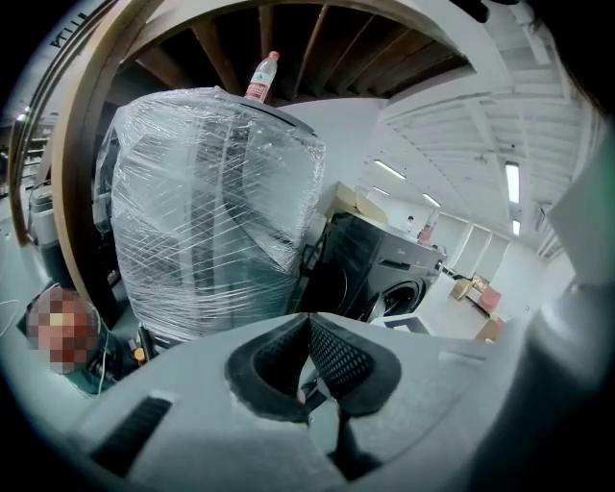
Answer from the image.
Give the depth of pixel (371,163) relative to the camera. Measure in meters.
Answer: 4.201 m
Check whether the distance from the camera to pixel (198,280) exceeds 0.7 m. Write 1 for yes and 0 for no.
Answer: 0
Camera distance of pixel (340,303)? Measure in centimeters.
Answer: 67.3 cm
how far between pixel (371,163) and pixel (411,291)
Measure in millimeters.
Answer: 4749 mm
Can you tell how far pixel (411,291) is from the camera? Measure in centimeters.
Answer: 70.9 cm
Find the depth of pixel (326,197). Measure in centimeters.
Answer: 184.6 cm
